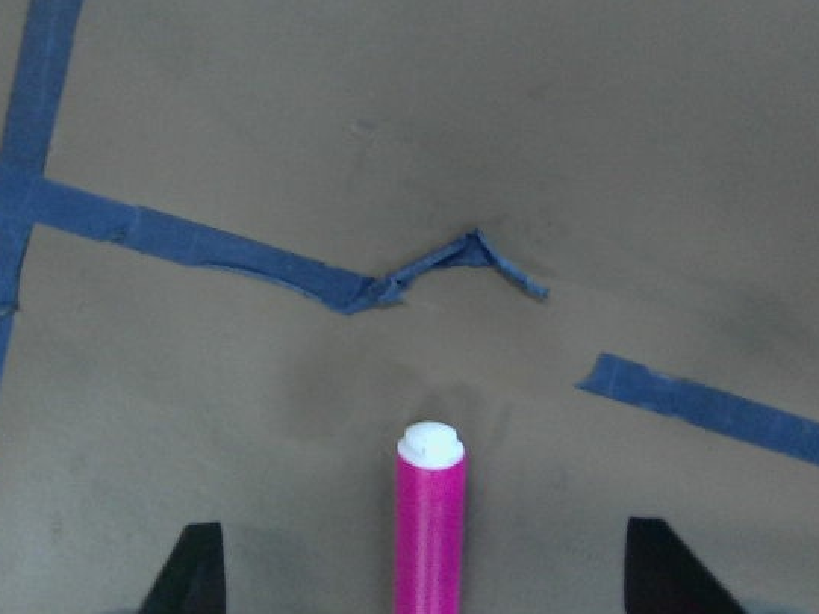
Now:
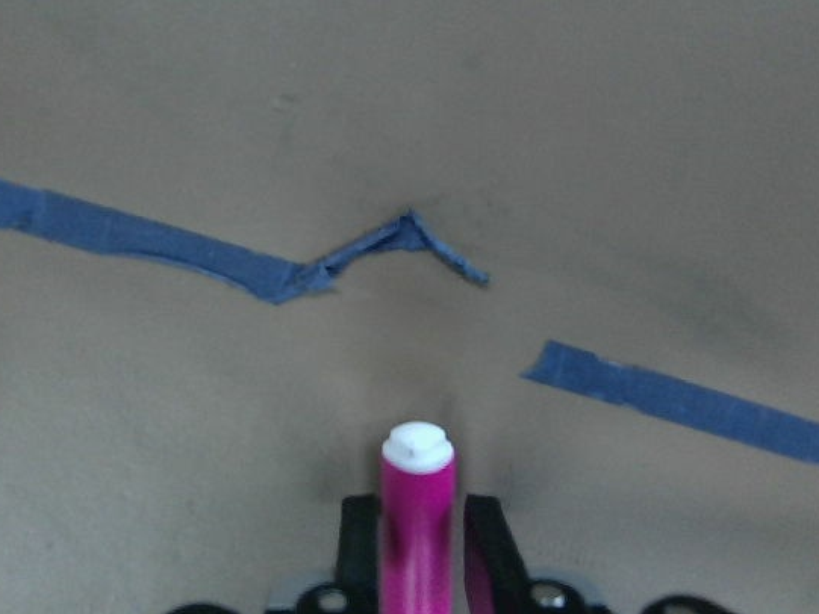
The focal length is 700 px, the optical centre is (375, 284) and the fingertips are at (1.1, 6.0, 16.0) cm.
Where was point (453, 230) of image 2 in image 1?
[515, 248]
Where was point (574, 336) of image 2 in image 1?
[627, 350]
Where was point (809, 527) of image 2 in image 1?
out of view
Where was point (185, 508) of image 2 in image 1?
[255, 505]
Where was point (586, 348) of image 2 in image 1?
[638, 361]
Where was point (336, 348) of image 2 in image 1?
[402, 357]
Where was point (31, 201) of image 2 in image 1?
[126, 217]
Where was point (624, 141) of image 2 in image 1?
[678, 167]
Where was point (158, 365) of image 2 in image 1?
[236, 369]
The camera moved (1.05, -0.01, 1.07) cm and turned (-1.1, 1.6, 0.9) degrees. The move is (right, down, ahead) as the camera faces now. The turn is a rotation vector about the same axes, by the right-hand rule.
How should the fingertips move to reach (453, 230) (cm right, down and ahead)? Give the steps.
In image 1: (515, 248)
Lens distortion: small
With the camera's turn undone = (515, 248) rotated by (1.1, -1.6, -0.9) degrees = (494, 233)
Shift in x = 494 − 453 = 41 px
Pixels from centre = 494 − 375 = 119 px
Depth = (focal length × move right − pixels from centre × move ahead) / shift = (700 × 1.05 − 119 × 1.07) / 41 = (735 − 127.33) / 41 = 607.67 / 41 = 14.8 cm
Right of the camera = (x − centre x) × depth / focal length = (453 − 375) × 14.8 / 700 = 1.6 cm
Down from the camera = (y − centre y) × depth / focal length = (230 − 284) × 14.8 / 700 = -1.1 cm
From the fingertips = (right, down, depth) − fingertips = (1.6, -1.1, 14.8) − (1.1, 6.0, 16.0) = (0.5, -7.1, -1.2) cm
Is that point where the fingertips would close? no
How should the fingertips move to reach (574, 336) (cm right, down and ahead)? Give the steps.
In image 1: (627, 350)
Lens distortion: small
With the camera's turn undone = (627, 350) rotated by (1.1, -1.6, -0.9) degrees = (606, 332)
Shift in x = 606 − 574 = 32 px
Pixels from centre = 606 − 375 = 231 px
Depth = (focal length × move right − pixels from centre × move ahead) / shift = (700 × 1.05 − 231 × 1.07) / 32 = (735 − 247.17) / 32 = 487.83 / 32 = 15.2 cm
Right of the camera = (x − centre x) × depth / focal length = (574 − 375) × 15.2 / 700 = 4.3 cm
Down from the camera = (y − centre y) × depth / focal length = (336 − 284) × 15.2 / 700 = 1.1 cm
From the fingertips = (right, down, depth) − fingertips = (4.3, 1.1, 15.2) − (1.1, 6.0, 16.0) = (3.2, -4.9, -0.8) cm
Is that point where the fingertips would close? no
